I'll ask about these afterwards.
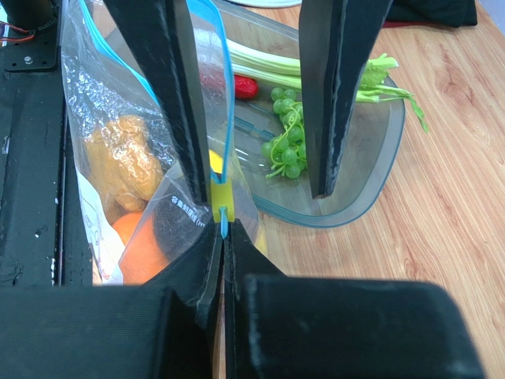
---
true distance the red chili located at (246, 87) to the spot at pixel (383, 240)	26 cm
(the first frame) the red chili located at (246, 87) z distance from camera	46 cm
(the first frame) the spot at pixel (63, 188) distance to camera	39 cm
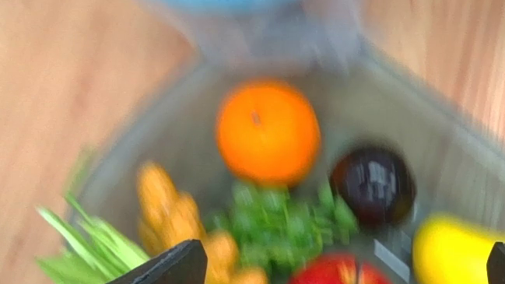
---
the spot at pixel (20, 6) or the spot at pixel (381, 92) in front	The spot at pixel (381, 92)
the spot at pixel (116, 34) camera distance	50 cm
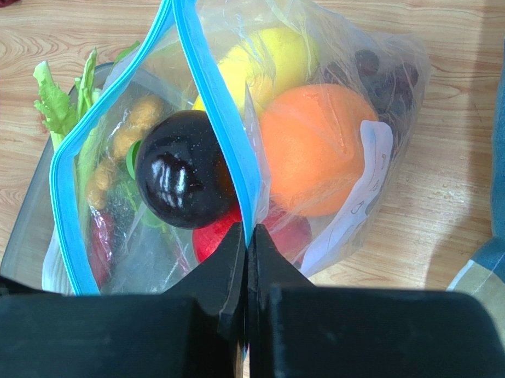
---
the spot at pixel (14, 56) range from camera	48 cm
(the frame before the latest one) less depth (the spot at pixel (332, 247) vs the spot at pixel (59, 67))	The spot at pixel (332, 247)
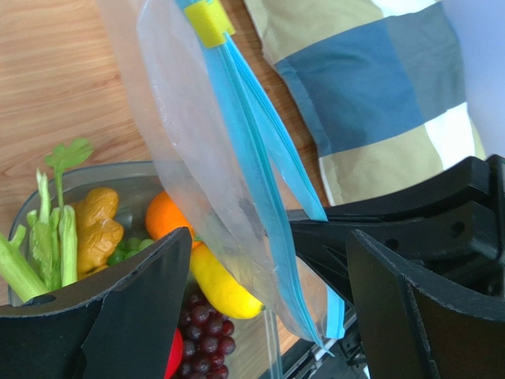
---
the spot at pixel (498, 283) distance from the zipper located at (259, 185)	11 cm
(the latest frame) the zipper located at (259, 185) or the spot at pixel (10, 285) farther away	The spot at pixel (10, 285)
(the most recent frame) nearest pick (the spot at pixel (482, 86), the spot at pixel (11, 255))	The spot at pixel (11, 255)
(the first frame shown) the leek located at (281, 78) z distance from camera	45 cm
